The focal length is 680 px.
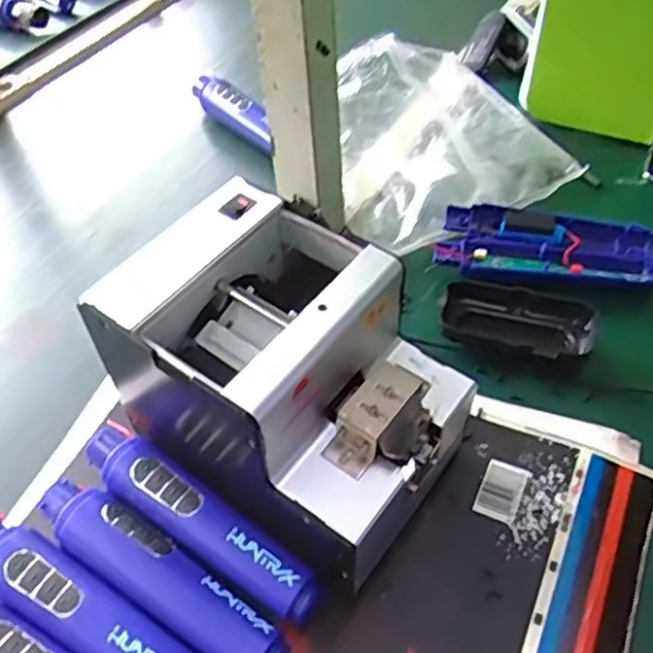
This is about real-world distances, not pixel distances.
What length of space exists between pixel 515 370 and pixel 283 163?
232 millimetres

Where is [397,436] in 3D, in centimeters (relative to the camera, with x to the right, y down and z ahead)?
(3.9, 6.0, 36.8)

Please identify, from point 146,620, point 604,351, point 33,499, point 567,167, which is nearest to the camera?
point 146,620

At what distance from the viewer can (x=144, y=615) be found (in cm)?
37.3

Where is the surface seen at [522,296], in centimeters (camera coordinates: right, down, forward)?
(14.7, -2.2, 50.9)

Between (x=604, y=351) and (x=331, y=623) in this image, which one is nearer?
(x=331, y=623)

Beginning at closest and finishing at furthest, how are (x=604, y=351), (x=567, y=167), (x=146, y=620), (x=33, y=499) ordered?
(x=146, y=620)
(x=33, y=499)
(x=604, y=351)
(x=567, y=167)

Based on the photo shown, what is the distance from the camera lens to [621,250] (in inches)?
21.33

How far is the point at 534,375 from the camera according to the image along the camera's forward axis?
48.1 cm

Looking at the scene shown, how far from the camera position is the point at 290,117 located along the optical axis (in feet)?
1.59

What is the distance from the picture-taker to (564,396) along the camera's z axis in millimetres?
474

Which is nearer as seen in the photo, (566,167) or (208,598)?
(208,598)

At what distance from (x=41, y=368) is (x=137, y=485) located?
0.16 metres

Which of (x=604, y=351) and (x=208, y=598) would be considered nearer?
(x=208, y=598)

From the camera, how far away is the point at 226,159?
0.70 m

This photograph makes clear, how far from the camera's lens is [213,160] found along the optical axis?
698 mm

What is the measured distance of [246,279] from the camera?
0.41 metres

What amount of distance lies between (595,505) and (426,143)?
347 millimetres

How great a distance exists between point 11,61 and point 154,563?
740 mm

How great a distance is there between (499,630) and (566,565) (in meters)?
0.05

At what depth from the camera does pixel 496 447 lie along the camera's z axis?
17.78 inches

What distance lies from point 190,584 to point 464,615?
0.16 m

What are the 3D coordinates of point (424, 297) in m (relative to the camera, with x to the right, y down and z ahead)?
(0.078, -0.023, 0.540)
